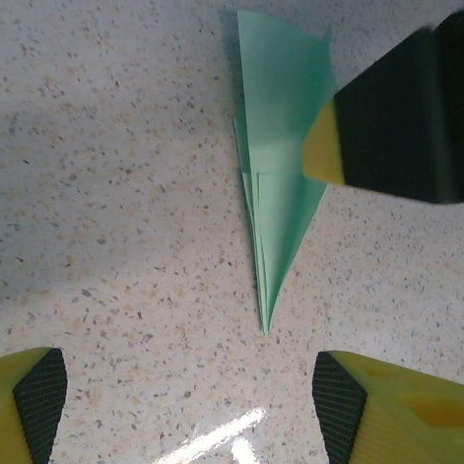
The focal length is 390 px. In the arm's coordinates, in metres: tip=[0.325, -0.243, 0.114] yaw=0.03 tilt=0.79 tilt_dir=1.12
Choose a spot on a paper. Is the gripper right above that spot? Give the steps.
Paper: pixel (286, 62)
Going straight down, the gripper lands at: (99, 338)
Gap right in the picture ≈ 0.116 m
Gap up in the picture ≈ 0.181 m
Picture right, in the arm's axes = (cos(yaw), sin(yaw)) = (cos(0.03), sin(0.03)) = (1.000, 0.030)
Picture up, in the arm's axes = (-sin(yaw), cos(yaw)) = (-0.030, 1.000)
Move = gap right × picture right + gap up × picture up = 0.116 × (1.000, 0.030) + 0.181 × (-0.030, 1.000) = (0.111, 0.184) m
New position = tip + move = (0.325, -0.243) + (0.111, 0.184) = (0.436, -0.059) m
Length of the move = √(0.111² + 0.184²) = 0.215 m
Lined up (within 0.02 m)? 0.215 ≥ 0.02, so no
